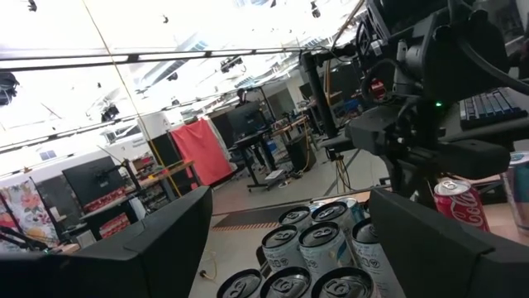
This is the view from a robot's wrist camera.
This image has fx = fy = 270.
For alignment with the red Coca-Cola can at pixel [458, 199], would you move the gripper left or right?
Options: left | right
right

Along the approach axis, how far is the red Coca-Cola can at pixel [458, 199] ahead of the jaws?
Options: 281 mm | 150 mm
281 mm

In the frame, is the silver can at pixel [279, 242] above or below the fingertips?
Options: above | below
below

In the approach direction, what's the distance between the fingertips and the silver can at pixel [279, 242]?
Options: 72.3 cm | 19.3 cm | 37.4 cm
19.3 cm

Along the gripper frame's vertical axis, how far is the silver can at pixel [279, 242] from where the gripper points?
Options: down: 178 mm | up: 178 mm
down: 178 mm

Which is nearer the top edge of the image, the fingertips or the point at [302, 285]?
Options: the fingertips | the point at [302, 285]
the fingertips

